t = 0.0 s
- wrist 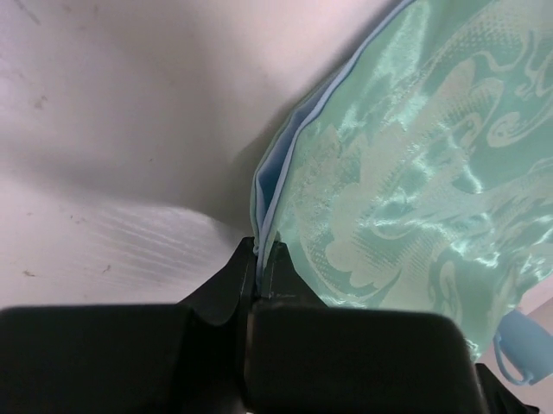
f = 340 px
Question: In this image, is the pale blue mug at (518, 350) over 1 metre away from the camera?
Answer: No.

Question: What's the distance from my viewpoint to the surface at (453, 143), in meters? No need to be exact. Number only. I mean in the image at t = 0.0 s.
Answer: 0.18

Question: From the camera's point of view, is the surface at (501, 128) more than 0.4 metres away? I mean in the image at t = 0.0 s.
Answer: No.

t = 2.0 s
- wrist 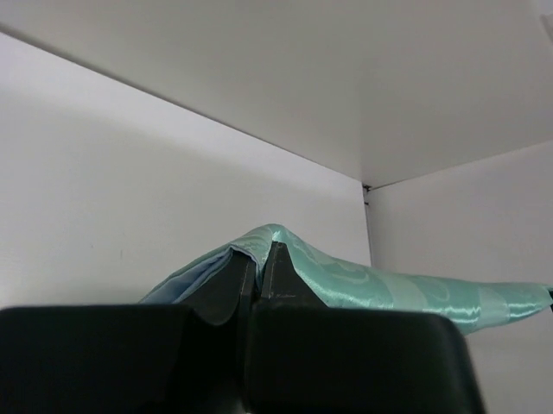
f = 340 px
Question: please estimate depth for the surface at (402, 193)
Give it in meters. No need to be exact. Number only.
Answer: 1.09

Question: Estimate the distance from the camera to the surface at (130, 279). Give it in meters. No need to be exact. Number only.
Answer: 0.54

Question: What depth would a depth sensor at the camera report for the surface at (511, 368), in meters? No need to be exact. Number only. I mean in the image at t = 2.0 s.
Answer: 0.79

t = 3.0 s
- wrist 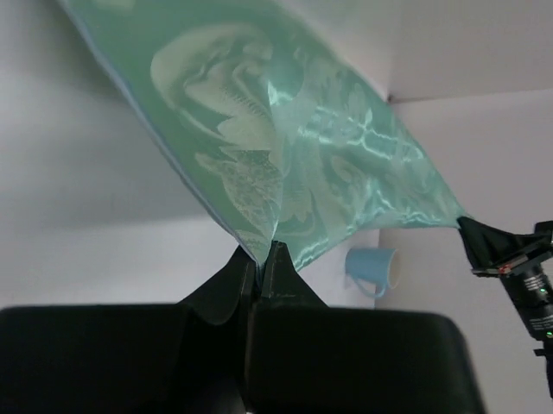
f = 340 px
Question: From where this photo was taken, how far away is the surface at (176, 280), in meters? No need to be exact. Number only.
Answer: 0.40

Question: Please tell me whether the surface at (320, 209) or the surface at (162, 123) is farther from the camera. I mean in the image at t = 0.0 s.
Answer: surface at (320, 209)

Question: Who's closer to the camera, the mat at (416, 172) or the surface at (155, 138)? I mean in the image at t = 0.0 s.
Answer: surface at (155, 138)

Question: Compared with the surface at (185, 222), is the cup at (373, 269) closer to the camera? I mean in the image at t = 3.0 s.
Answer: No.

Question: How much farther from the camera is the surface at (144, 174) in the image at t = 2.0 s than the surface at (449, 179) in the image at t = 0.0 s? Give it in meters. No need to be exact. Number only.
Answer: 0.41

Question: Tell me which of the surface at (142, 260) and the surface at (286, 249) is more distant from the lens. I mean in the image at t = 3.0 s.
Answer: surface at (142, 260)

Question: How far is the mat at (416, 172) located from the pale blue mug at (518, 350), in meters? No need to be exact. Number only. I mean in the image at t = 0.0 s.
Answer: 0.56

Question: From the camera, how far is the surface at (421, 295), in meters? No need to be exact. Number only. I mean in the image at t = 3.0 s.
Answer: 0.92

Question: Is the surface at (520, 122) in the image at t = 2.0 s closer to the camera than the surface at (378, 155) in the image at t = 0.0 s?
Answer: No.

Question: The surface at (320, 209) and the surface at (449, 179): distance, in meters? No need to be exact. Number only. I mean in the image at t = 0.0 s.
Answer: 0.09

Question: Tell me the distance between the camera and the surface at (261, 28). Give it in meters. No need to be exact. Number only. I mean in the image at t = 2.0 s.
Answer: 0.50

